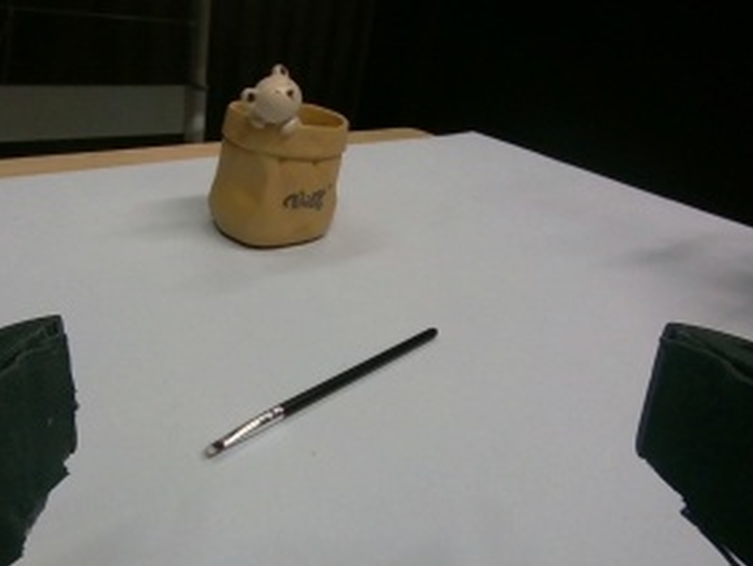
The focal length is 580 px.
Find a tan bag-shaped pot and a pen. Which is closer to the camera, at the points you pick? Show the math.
Tan bag-shaped pot: pixel (271, 198), depth ~ 34.7 cm
Pen: pixel (292, 407), depth ~ 23.7 cm
Comparison: 23.7 < 34.7
Closer: pen
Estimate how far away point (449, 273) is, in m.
0.379
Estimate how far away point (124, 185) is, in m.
0.426
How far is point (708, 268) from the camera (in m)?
0.460
